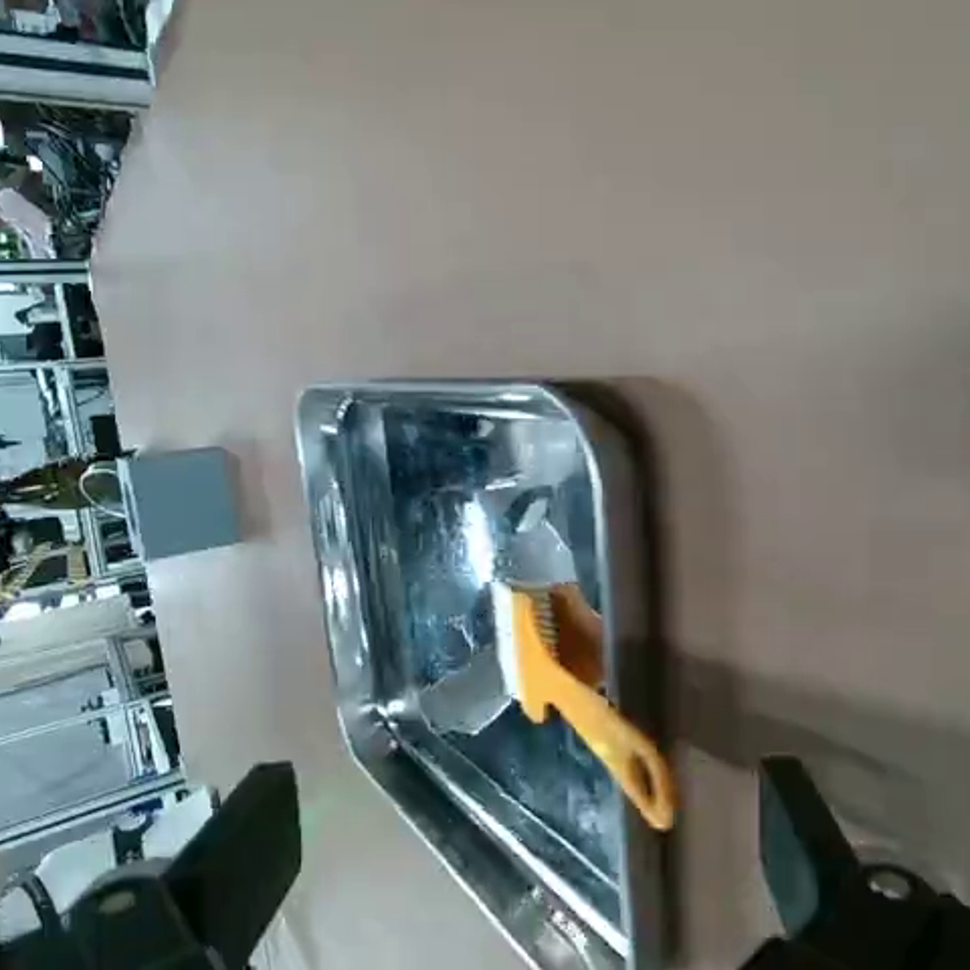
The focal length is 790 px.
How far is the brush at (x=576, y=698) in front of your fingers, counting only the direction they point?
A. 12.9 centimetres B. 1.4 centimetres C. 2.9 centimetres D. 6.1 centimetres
D
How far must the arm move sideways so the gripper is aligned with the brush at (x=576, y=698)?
Right by 0.8 centimetres.
